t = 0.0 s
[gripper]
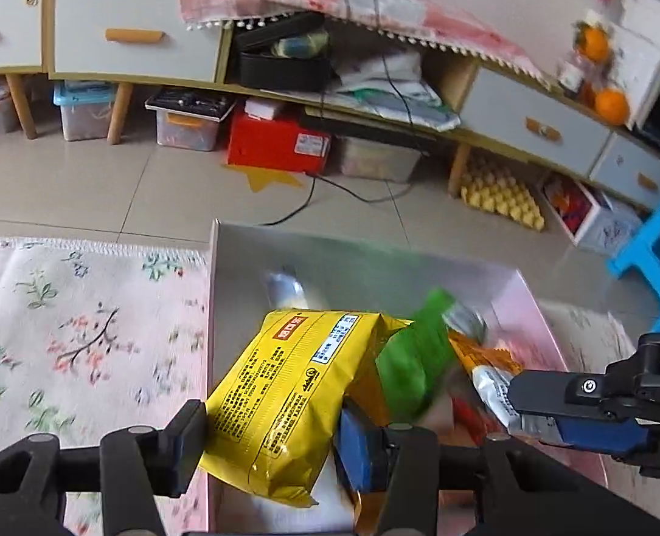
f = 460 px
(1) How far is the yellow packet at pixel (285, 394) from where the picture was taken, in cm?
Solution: 13.3cm.
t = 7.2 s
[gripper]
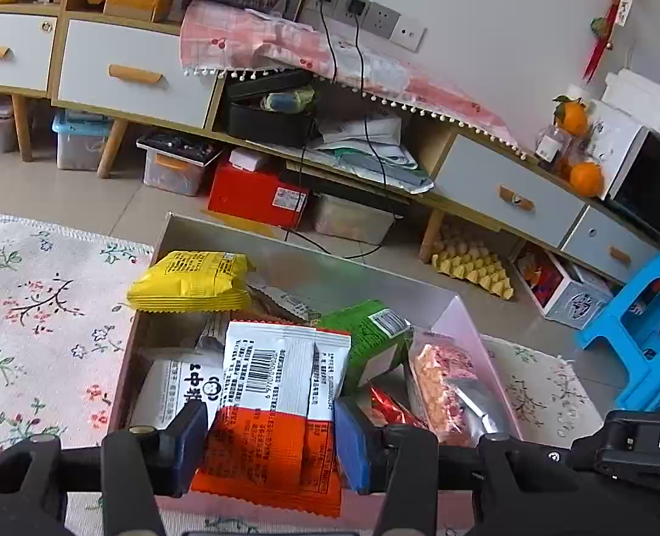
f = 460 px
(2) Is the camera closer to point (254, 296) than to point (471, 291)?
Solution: Yes.
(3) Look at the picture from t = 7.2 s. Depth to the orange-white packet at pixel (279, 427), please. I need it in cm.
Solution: 14.0cm.
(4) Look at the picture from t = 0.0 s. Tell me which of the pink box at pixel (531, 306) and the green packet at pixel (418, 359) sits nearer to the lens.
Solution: The green packet.
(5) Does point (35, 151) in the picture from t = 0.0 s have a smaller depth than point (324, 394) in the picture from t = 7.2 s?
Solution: No.
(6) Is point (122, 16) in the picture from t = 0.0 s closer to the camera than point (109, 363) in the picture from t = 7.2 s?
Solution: No.
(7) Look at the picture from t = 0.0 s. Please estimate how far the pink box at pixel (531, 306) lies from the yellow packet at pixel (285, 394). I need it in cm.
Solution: 26.3cm.
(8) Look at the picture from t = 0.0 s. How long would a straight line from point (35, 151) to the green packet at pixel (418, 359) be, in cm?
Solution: 100.2cm.
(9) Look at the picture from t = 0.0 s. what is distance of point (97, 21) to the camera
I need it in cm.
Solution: 71.6cm.
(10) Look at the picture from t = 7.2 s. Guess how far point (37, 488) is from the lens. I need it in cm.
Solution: 6.1cm.
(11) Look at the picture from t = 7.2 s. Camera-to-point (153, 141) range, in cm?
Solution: 94.7cm.
